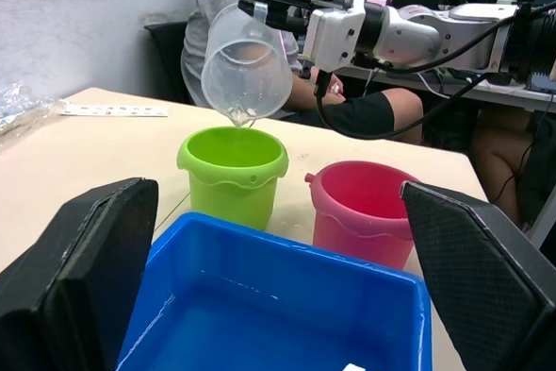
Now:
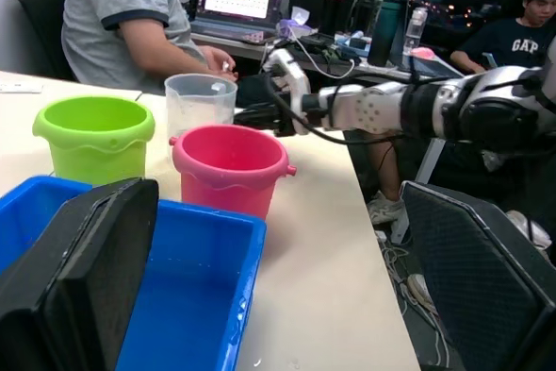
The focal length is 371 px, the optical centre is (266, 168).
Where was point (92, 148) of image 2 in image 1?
[232, 183]
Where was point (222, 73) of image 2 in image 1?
[332, 94]
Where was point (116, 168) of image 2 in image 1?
[251, 203]
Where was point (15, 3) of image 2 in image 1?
[146, 33]
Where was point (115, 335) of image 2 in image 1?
on the gripper
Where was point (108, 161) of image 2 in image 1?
[245, 197]
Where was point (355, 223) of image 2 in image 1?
hidden
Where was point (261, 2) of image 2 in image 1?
hidden
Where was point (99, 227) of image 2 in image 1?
on the gripper
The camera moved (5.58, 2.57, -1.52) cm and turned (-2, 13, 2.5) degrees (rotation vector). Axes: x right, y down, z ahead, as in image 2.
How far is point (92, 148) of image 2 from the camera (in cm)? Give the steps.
In image 1: (232, 183)
Lens distortion: small
With the camera's turn undone = (232, 183) rotated by (2, -13, -2.5) degrees = (144, 174)
Shift in x = 144 - 92 = 52 px
Pixels from centre = 144 - 266 = -122 px
Depth = (focal length * move right - pixels from centre * move ahead) / shift = (371 * 5.58 - (-122) * (-1.52)) / 52 = (2070.18 - 185.44) / 52 = 1884.74 / 52 = 36.2 cm
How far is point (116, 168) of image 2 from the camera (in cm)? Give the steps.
In image 1: (251, 203)
Lens distortion: small
With the camera's turn undone = (251, 203) rotated by (2, -13, -2.5) degrees = (166, 193)
Shift in x = 166 - 116 = 50 px
Pixels from centre = 166 - 266 = -100 px
Depth = (focal length * move right - pixels from centre * move ahead) / shift = (371 * 5.58 - (-100) * (-1.52)) / 50 = (2070.18 - 152) / 50 = 1918.18 / 50 = 38.4 cm
